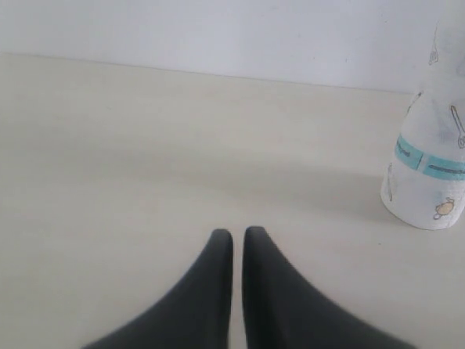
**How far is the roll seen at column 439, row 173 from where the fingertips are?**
296 mm

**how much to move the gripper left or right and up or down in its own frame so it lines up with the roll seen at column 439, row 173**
181 mm right / 54 mm down

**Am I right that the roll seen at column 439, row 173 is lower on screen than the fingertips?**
no

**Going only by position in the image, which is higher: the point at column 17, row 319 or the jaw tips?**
the jaw tips

